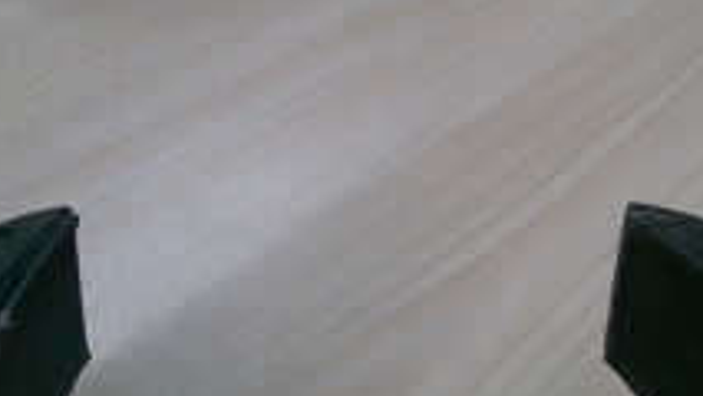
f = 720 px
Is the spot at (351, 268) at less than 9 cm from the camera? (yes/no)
No
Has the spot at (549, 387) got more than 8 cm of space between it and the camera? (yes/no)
Yes
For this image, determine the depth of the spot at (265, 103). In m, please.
0.163 m
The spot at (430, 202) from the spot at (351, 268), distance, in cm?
2.6 cm
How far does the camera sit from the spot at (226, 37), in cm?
16.8 cm
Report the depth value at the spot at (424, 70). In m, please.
0.183 m
